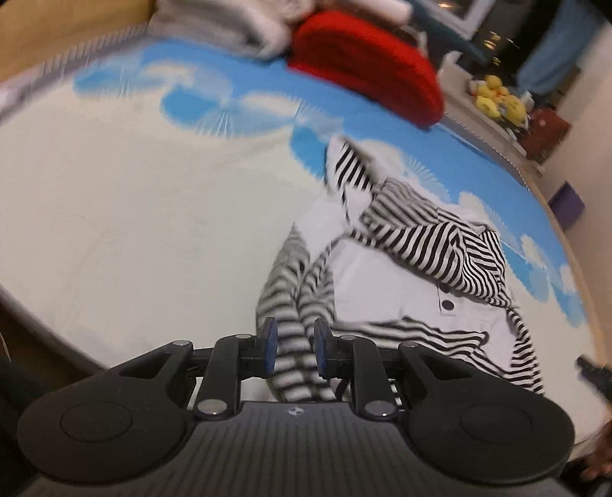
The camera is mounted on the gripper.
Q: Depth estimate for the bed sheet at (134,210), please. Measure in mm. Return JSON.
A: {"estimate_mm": 324}
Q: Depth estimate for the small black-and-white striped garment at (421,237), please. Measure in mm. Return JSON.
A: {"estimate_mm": 424}
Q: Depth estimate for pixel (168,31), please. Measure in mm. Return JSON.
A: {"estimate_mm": 711}
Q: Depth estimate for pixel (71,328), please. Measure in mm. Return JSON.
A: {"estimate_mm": 217}
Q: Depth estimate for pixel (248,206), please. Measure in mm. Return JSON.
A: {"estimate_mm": 392}
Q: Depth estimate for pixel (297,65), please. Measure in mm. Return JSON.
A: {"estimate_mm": 807}
